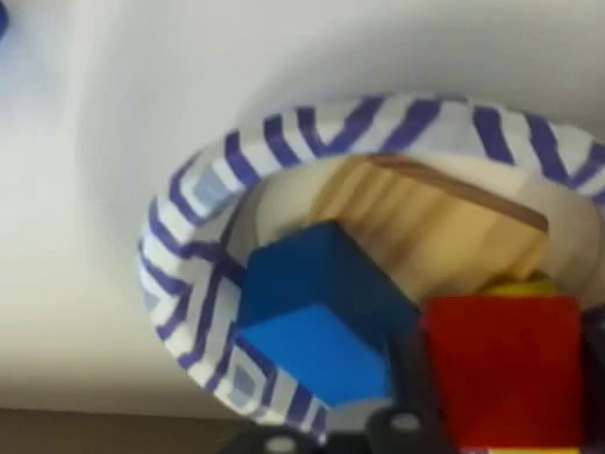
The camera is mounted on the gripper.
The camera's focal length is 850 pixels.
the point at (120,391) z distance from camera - 332 millimetres
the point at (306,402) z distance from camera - 252 millimetres
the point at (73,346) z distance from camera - 314 millimetres
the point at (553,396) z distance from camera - 156 millimetres
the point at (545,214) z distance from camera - 225 millimetres
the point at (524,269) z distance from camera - 234 millimetres
